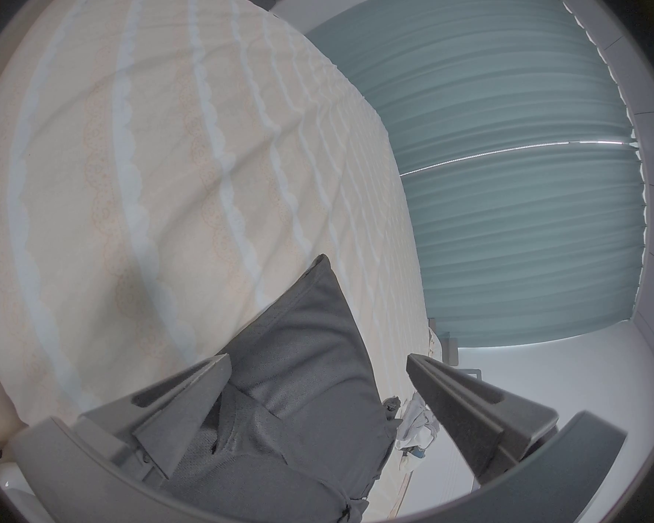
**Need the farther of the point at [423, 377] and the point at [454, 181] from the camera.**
point at [454, 181]

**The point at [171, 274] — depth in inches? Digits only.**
4.0

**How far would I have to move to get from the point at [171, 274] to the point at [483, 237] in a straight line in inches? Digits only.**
68.3

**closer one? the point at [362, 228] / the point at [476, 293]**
point at [362, 228]

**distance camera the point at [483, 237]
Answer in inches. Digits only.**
48.7

